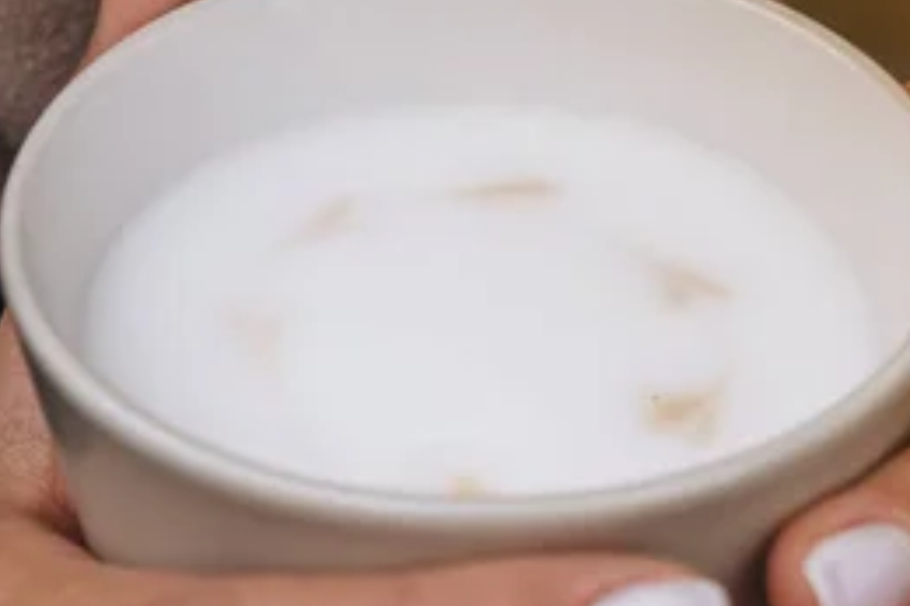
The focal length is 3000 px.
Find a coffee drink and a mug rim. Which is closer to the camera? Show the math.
Coffee drink: pixel (477, 303), depth: about 31.6 cm
Mug rim: pixel (460, 509), depth: about 26.8 cm
Comparison: 26.8 < 31.6
Closer: mug rim
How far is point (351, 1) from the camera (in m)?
0.339
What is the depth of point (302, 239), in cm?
32.9
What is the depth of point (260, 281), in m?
0.321
